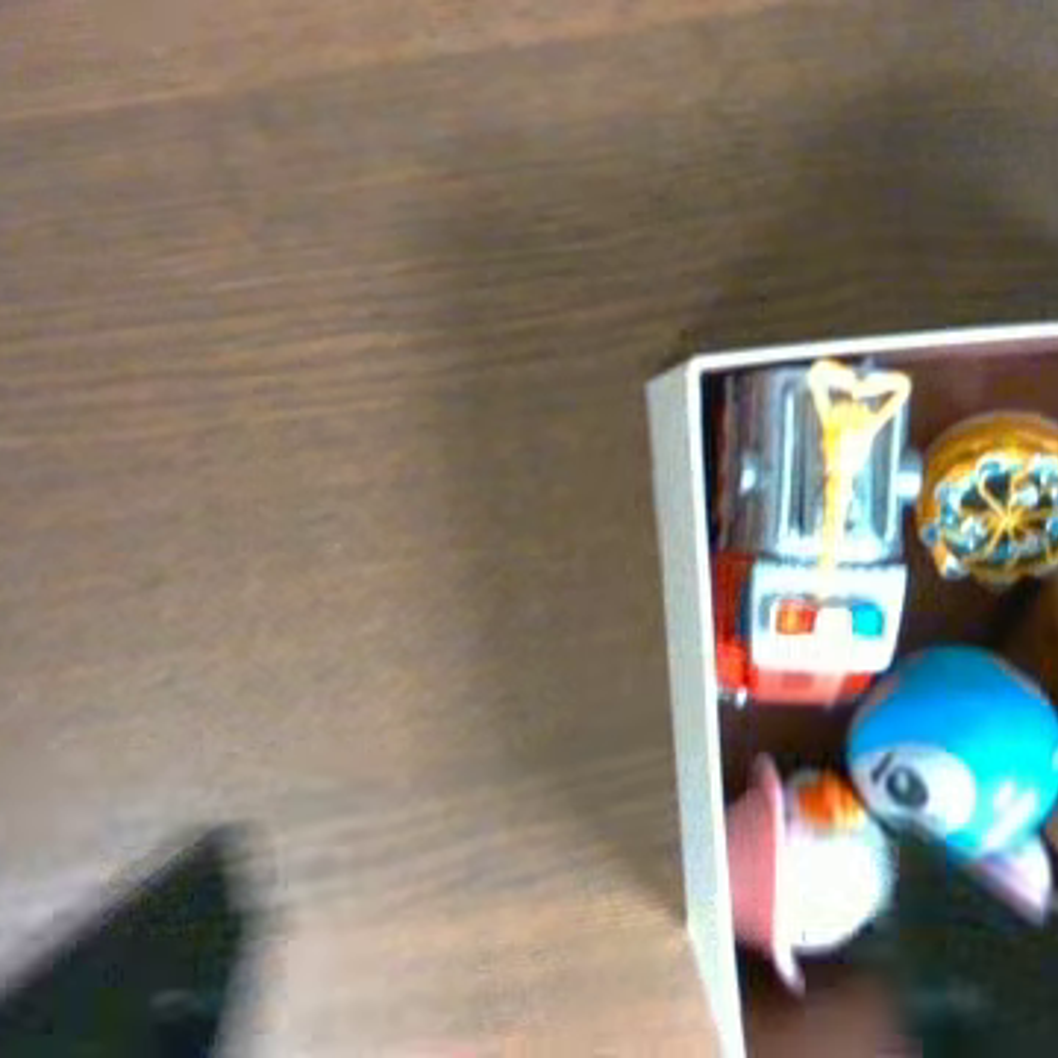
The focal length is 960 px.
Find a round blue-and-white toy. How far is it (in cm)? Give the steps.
Location: (959, 739)
Endpoints: (864, 700), (1056, 796)
Span in the image = √((1056 - 864)² + (796 - 700)²) = 215 px
Real span ≈ 5.8 cm
Distance from the camera = focal length × real span / span in the image = 960 × 5.8 / 215 = 25.9 cm
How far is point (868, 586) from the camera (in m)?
0.253
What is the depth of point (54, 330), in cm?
31.1
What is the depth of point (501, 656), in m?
0.323
